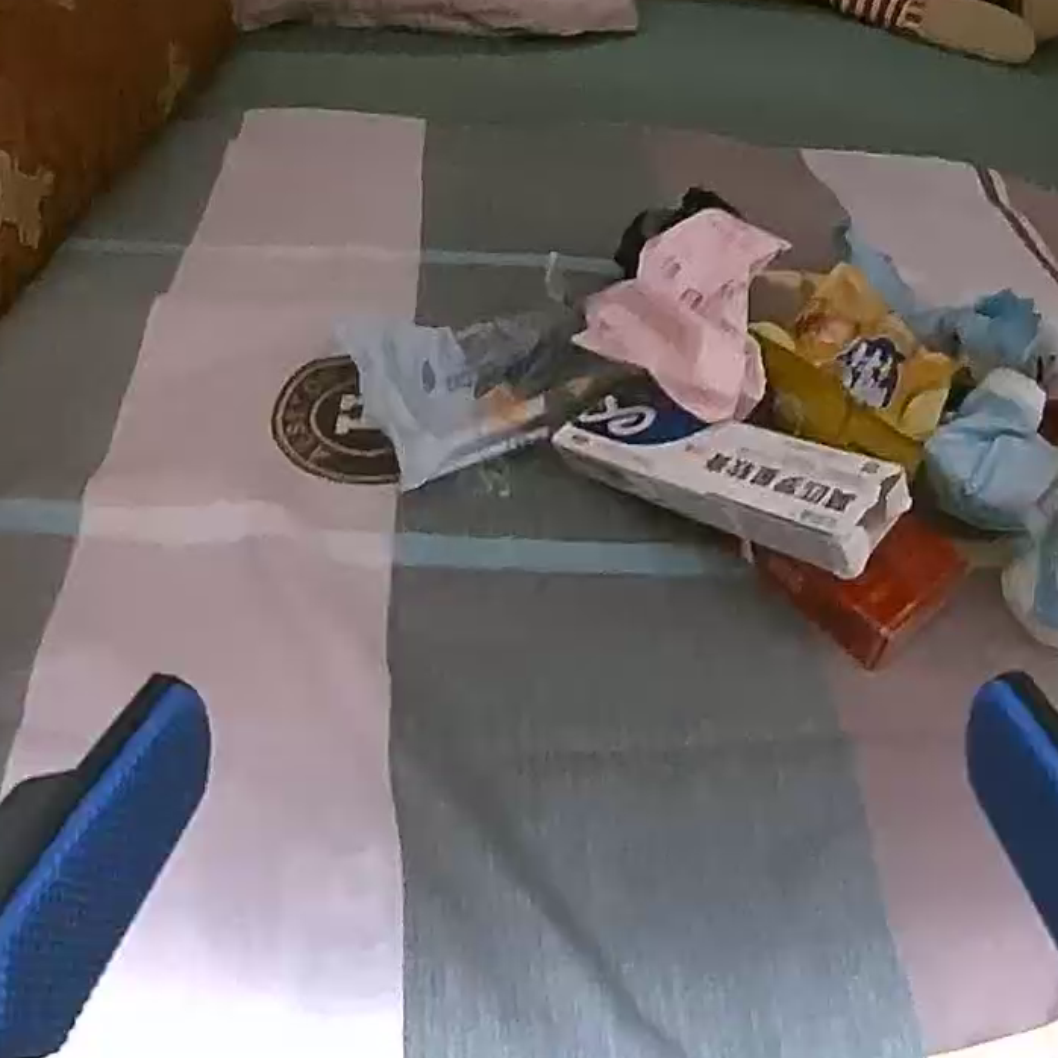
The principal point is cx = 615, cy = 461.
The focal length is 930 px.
The camera defines the axes x right, y forward, z up. What's the position of the yellow snack wrapper relative to it in inches?
(4.7, 15.9, 1.2)

